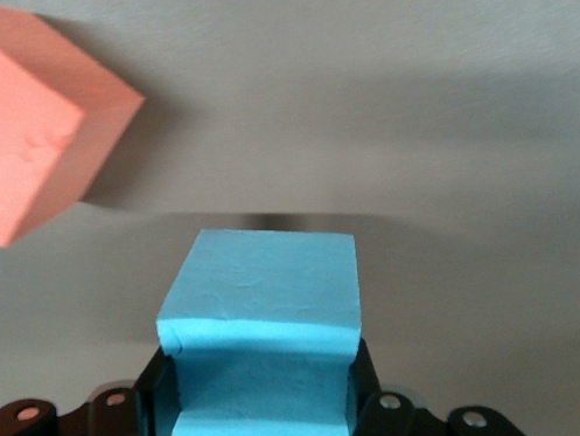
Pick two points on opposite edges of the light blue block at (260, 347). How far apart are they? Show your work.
True size ≈ 5.9 cm
Opposite edges: (161, 344), (356, 350)
Apparent size = √((356 − 161)² + (350 − 344)²) = 195 px
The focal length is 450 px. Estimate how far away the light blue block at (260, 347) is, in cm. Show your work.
Depth = focal length × true size / apparent size = 450 × 5.9 / 195 = 13.6 cm
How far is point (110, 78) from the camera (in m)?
0.191
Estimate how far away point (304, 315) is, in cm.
13.3
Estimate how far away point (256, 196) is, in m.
0.217
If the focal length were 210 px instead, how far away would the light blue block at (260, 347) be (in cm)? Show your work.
Depth = focal length × true size / apparent size = 210 × 5.9 / 195 = 6.4 cm
